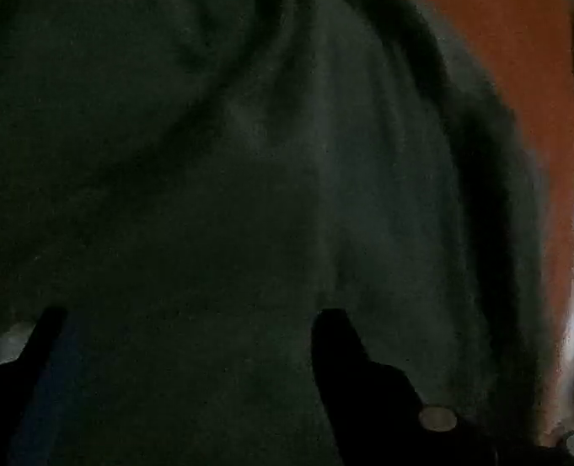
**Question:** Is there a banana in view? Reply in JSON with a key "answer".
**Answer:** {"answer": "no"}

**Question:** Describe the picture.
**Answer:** A dark, wrinkled piece of fabric fills most of the view, with a reddish-orange surface at the right and dark gripper fingers at the bottom.

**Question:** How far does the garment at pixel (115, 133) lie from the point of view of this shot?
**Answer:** Approx. 29.5 cm.

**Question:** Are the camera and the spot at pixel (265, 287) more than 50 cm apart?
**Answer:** No.

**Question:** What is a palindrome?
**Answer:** A palindrome is a word or phrase that reads the same forwards and backwards.

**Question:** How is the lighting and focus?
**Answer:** The photo is very dark and somewhat blurry.

